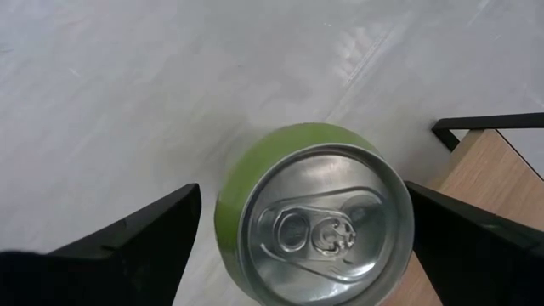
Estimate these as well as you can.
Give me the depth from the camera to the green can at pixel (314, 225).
8.3 cm.
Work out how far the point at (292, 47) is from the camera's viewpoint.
19.8 cm.
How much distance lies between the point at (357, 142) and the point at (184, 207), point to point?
6.0 cm.
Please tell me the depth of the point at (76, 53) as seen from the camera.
17.3 cm.
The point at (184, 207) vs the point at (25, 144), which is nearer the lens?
The point at (184, 207).
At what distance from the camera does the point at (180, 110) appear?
18.7 cm.
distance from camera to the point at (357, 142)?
8.5 cm.
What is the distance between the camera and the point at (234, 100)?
19.3 cm.
